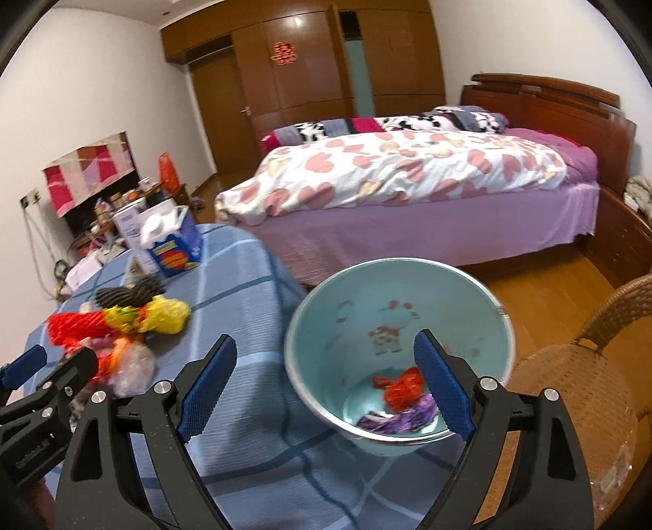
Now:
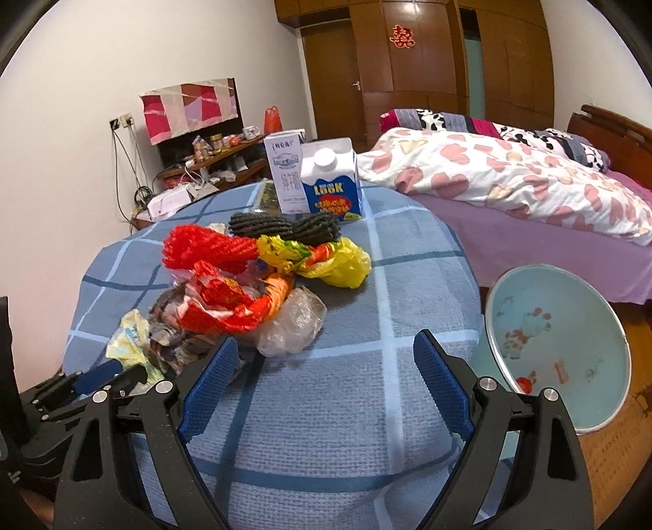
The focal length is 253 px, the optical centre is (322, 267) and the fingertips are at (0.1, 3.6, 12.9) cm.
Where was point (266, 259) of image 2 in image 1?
[112, 324]
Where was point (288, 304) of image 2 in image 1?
[123, 357]
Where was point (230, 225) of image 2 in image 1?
[96, 300]
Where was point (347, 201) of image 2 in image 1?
[184, 253]
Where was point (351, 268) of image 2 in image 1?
[162, 319]
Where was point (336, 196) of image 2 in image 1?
[174, 251]
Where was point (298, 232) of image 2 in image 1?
[132, 298]
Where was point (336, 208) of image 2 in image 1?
[177, 262]
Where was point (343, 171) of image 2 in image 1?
[168, 230]
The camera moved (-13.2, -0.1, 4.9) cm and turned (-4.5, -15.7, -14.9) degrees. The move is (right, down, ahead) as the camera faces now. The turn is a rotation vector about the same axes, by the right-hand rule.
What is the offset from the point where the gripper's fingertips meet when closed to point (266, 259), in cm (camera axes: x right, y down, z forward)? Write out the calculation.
Same point in image 1: (112, 324)
Lens distortion: too large to triangulate
Depth by eye ≈ 21.4 cm
Right of the camera = (x - centre x) · depth / focal length = (266 - 322) · 21.4 / 253 = -4.7 cm
Down from the camera = (y - centre y) · depth / focal length = (259 - 267) · 21.4 / 253 = -0.7 cm
Offset = (right, down, depth) - fingertips = (-4.7, -0.7, 21.4) - (0.1, 3.6, 12.9) = (-4.8, -4.3, 8.5) cm
Between the fingers? no
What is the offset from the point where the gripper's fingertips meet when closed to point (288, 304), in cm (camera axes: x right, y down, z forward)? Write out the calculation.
Same point in image 1: (123, 357)
Lens distortion: too large to triangulate
Depth by eye ≈ 18.6 cm
Right of the camera = (x - centre x) · depth / focal length = (288 - 322) · 18.6 / 253 = -2.5 cm
Down from the camera = (y - centre y) · depth / focal length = (304 - 267) · 18.6 / 253 = 2.7 cm
Offset = (right, down, depth) - fingertips = (-2.5, 2.7, 18.6) - (0.1, 3.6, 12.9) = (-2.6, -0.9, 5.7) cm
Between the fingers? no
